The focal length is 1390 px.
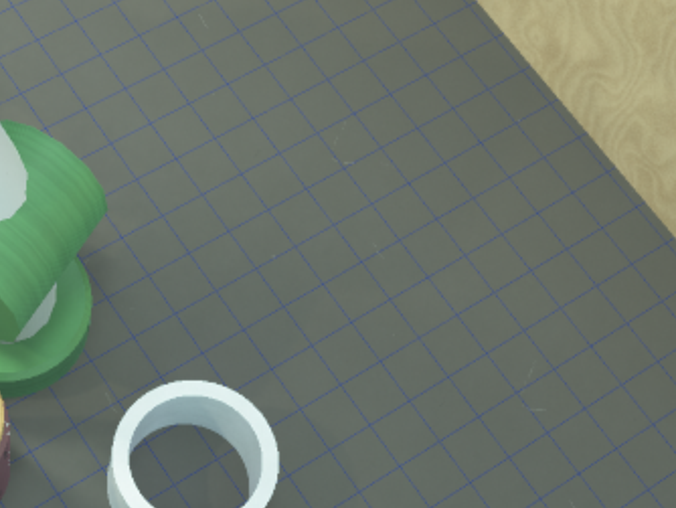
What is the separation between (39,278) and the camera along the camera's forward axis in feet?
2.32

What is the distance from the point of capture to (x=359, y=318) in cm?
88.5

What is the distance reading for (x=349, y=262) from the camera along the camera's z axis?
0.90 meters

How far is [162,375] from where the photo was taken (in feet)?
2.75

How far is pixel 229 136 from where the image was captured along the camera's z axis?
926mm

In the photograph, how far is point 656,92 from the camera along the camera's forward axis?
91.2 cm

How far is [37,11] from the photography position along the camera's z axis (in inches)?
36.99
